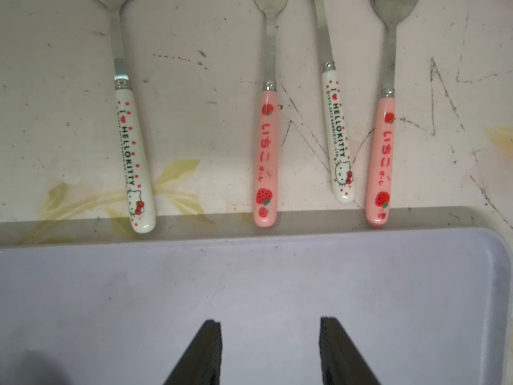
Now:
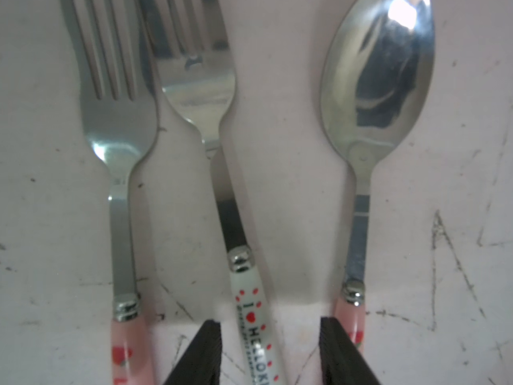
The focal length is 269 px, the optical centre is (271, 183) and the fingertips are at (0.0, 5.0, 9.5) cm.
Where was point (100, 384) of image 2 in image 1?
[243, 147]
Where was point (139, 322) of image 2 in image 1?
[275, 96]
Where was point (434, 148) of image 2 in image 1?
[428, 20]
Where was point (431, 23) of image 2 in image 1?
out of view
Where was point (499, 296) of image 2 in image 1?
[472, 117]
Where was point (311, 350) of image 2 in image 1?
[362, 140]
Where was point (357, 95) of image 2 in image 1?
out of view
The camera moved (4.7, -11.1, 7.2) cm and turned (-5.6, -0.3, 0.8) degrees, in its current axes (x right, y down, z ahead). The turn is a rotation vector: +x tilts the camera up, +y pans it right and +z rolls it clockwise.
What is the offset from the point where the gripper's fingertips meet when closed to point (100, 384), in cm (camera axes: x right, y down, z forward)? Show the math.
In image 1: (243, 147)
Lens distortion: small
With the camera's turn undone = (243, 147) rotated by (5.6, 0.3, -0.8) degrees = (243, 120)
Disparity in y = 120 − 384 = -264 px
Pixels from centre = 120 − 183 = -63 px
Depth = (focal length × move down − pixels from centre × move ahead) / disparity = (269 × (-11.1) − (-63) × 7.2) / (-264) = (-2985.9 − (-453.6)) / (-264) = -2532.3 / (-264) = 9.6 cm
Right of the camera ≈ -6.2 cm
Down from the camera ≈ 6.8 cm
Offset = (right, down, depth) − fingertips = (-6.2, 6.8, 9.6) − (0.0, 5.0, 9.5) = (-6.2, 1.8, 0.1) cm
Between the fingers? no
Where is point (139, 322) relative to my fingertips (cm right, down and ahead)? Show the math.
In image 1: (275, 96)
Lens distortion: small
With the camera's turn undone = (275, 96) rotated by (5.6, 0.3, -0.8) degrees = (275, 66)
Disparity in y = 66 − 322 = -256 px
Pixels from centre = 66 − 183 = -117 px
Depth = (focal length × move down − pixels from centre × move ahead) / disparity = (269 × (-11.1) − (-117) × 7.2) / (-256) = (-2985.9 − (-842.4)) / (-256) = -2143.5 / (-256) = 8.4 cm
Right of the camera ≈ -4.1 cm
Down from the camera ≈ 4.1 cm
Offset = (right, down, depth) − fingertips = (-4.1, 4.1, 8.4) − (0.0, 5.0, 9.5) = (-4.1, -0.9, -1.1) cm
Between the fingers? maybe
